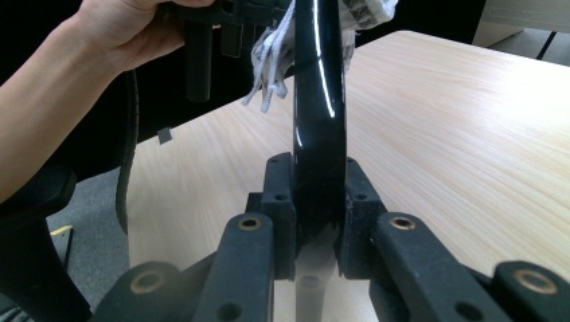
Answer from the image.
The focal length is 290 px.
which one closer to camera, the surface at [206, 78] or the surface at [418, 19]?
the surface at [206, 78]
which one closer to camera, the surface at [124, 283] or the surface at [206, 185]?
the surface at [124, 283]
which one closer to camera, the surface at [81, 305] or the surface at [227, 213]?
the surface at [227, 213]
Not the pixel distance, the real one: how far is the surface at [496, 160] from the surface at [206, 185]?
33 centimeters
